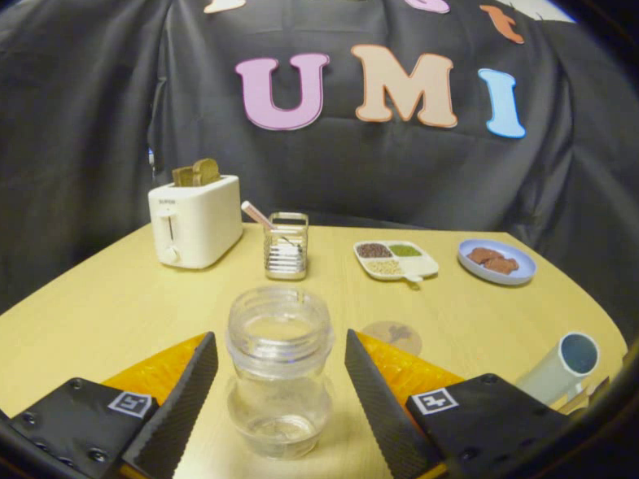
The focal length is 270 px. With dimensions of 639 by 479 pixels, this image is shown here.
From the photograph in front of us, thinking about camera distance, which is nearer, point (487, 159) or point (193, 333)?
point (193, 333)

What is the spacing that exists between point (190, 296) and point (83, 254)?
0.536m

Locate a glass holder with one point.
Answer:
(286, 247)

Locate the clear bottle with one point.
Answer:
(278, 369)

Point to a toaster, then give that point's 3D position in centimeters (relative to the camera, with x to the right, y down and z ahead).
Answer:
[194, 220], at (-19.4, -3.3, 38.2)

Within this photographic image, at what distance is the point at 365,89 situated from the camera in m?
0.639

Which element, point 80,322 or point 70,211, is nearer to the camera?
point 80,322

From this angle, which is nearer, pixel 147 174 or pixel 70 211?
pixel 70 211

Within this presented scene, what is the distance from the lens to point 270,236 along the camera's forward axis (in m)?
0.400

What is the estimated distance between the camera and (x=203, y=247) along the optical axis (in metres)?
0.411

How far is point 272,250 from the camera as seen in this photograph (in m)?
0.420

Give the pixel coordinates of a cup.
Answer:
[562,367]

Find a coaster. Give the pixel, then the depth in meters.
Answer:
[391,334], 0.311 meters

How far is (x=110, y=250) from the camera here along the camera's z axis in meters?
0.470

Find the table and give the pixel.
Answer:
[102, 312]

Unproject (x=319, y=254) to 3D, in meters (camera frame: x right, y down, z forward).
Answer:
(0.000, 0.032, 0.506)

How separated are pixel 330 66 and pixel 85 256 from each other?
97.3cm

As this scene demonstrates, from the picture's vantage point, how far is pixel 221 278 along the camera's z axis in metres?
0.414

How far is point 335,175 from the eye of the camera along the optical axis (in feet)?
2.438

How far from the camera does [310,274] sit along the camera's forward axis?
438mm

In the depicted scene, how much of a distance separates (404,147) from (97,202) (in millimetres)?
922

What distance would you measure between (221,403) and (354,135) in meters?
0.743

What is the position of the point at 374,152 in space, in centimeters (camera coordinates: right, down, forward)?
(16.2, -28.1, 71.2)
